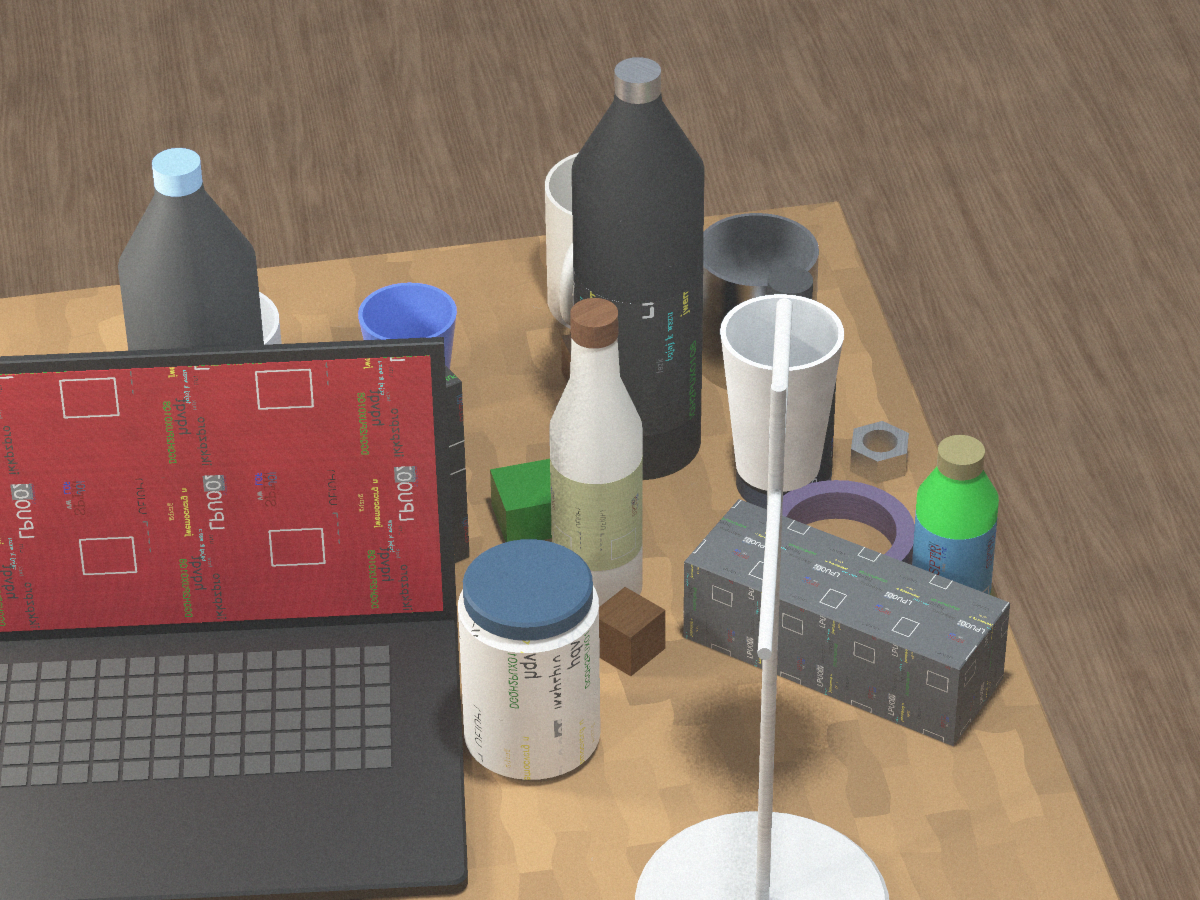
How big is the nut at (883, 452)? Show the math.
True size ≈ 3.9 cm
Edge pixels: (851, 450), (907, 454)
Size in the image = √((907 - 851)² + (454 - 450)²) = 56 px
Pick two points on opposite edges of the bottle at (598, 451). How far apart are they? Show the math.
True size ≈ 5.8 cm
Edge pixels: (550, 453), (641, 451)
Size in the image = √((641 - 550)² + (453 - 451)²) = 91 px
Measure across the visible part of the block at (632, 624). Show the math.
True size ≈ 5.5 cm
Edge pixels: (632, 591), (632, 674)
Size in the image = 674 - 591 = 83 px
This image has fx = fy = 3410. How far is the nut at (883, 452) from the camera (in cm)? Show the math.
Depth = focal length × true size / size in the image = 3410 × 3.9 / 56 = 237.5 cm
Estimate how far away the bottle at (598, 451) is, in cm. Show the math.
Depth = focal length × true size / size in the image = 3410 × 5.8 / 91 = 217.3 cm
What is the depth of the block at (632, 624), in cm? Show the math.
Depth = focal length × true size / size in the image = 3410 × 5.5 / 83 = 226.0 cm
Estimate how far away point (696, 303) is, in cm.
229.7
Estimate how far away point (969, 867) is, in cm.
208.6
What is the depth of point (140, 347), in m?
2.182
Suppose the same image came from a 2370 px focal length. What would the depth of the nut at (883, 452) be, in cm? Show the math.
Depth = focal length × true size / size in the image = 2370 × 3.9 / 56 = 165.1 cm
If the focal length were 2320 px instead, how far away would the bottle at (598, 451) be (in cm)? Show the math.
Depth = focal length × true size / size in the image = 2320 × 5.8 / 91 = 147.9 cm
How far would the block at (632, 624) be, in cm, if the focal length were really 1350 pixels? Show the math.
Depth = focal length × true size / size in the image = 1350 × 5.5 / 83 = 89.5 cm
